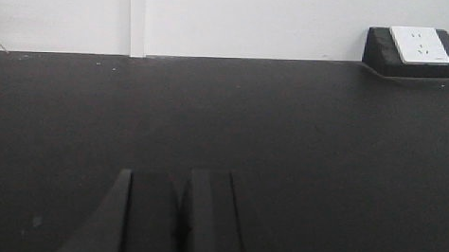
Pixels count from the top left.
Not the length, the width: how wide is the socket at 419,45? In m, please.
0.089
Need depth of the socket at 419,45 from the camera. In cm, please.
83.8
